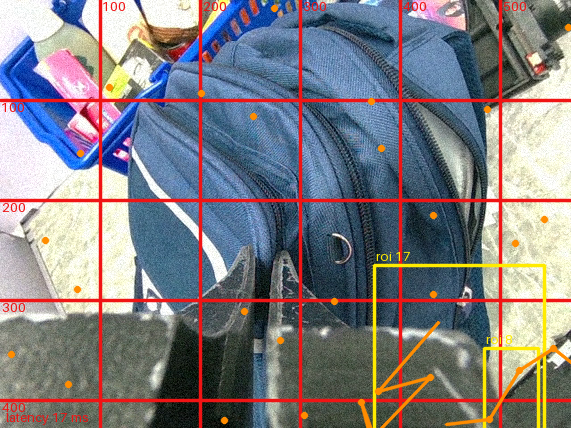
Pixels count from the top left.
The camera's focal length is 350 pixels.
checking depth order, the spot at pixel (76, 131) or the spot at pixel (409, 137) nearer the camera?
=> The spot at pixel (409, 137).
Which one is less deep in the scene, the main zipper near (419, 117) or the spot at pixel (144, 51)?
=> The main zipper near (419, 117).
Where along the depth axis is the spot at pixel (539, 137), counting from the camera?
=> About 41 centimeters.
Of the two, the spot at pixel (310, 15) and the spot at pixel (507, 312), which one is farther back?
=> The spot at pixel (507, 312).
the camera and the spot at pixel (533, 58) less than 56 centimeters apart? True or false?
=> True.
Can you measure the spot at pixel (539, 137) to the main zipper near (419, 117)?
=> About 36 centimeters.
